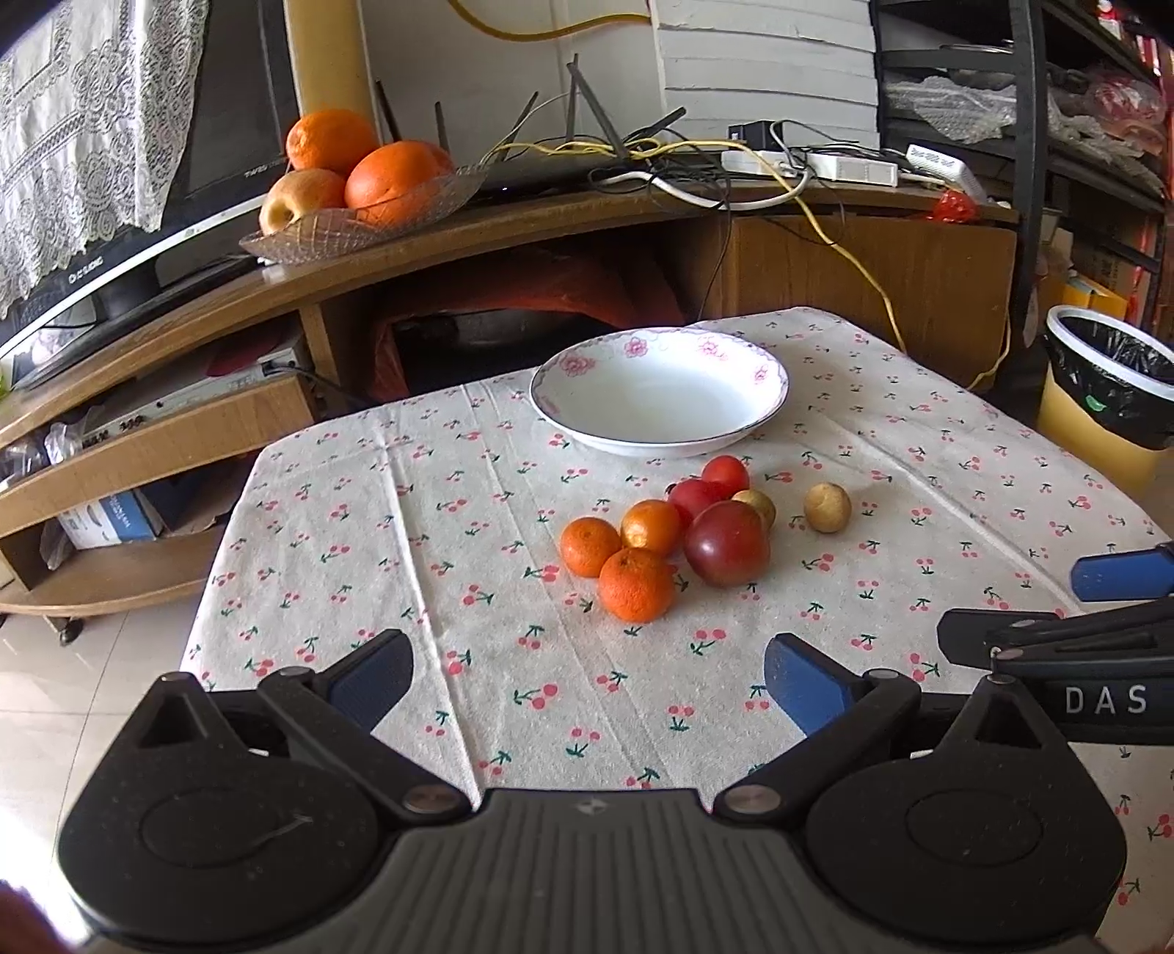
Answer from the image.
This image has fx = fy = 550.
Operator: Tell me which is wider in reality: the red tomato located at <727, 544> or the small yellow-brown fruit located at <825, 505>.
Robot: the red tomato
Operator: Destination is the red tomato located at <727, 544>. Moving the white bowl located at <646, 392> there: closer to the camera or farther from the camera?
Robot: closer
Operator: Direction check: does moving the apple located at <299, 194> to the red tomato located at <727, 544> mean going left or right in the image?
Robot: right
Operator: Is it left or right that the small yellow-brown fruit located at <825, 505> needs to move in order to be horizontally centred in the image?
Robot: left
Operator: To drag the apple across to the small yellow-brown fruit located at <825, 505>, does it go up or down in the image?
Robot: down
